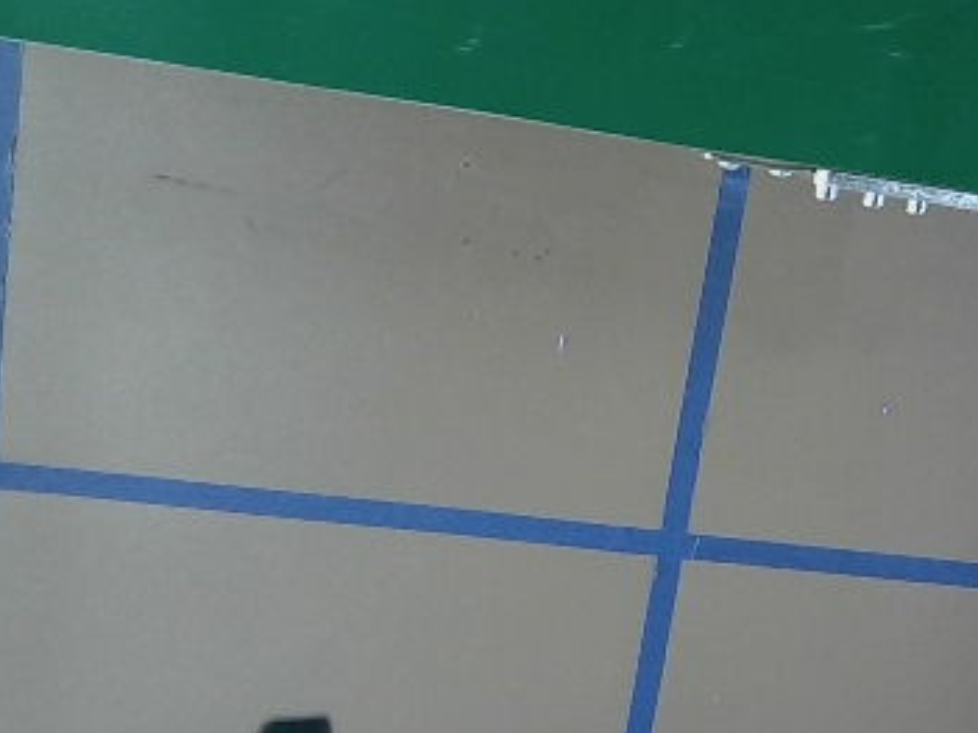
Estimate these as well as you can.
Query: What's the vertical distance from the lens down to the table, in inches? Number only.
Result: 17.3
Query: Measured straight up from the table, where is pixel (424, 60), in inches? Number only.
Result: 2.8
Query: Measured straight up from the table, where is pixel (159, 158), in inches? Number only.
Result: 0.0
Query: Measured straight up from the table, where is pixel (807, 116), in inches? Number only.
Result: 2.8
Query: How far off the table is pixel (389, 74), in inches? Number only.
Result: 2.9
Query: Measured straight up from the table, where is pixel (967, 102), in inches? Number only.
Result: 2.8
